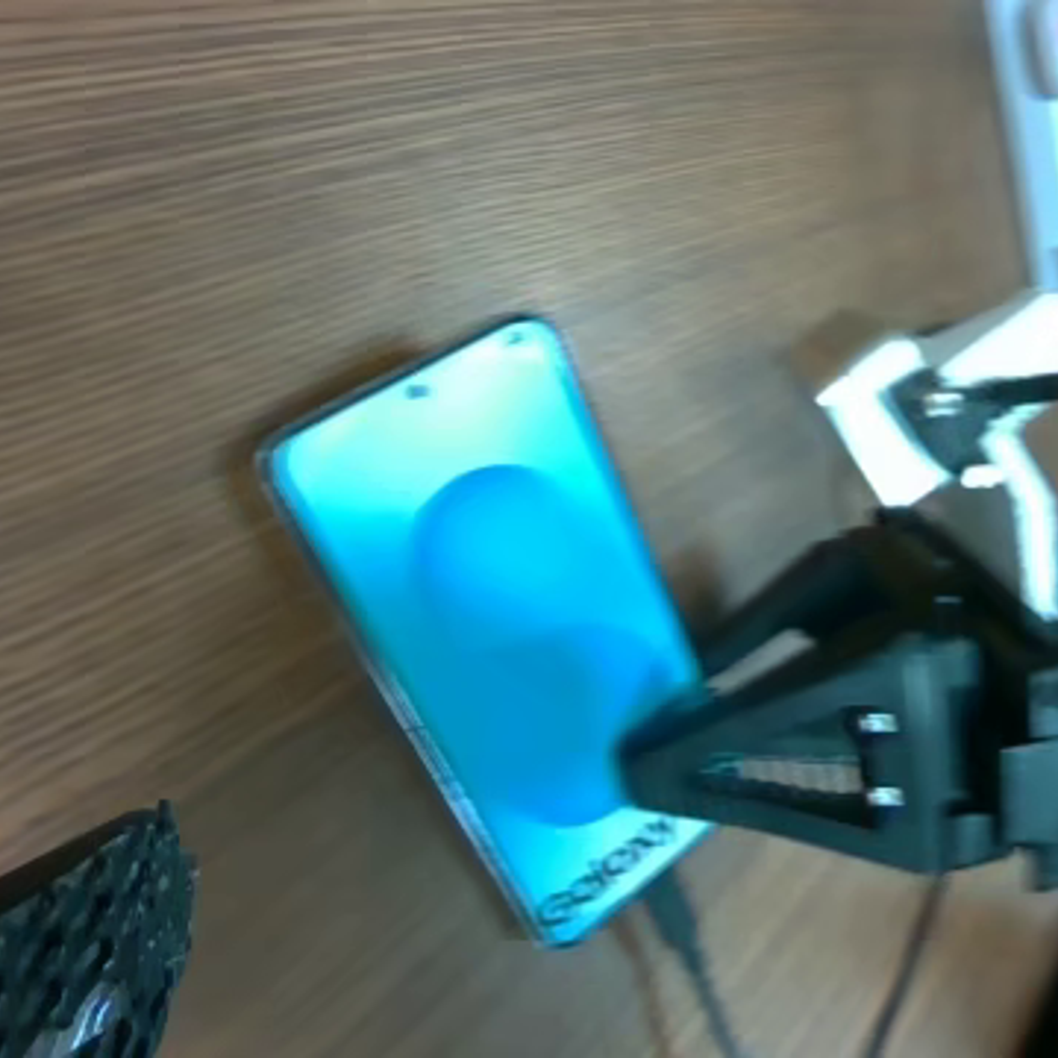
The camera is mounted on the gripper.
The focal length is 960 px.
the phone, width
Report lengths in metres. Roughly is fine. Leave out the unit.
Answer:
0.07
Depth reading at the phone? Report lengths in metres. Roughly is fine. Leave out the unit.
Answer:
0.20
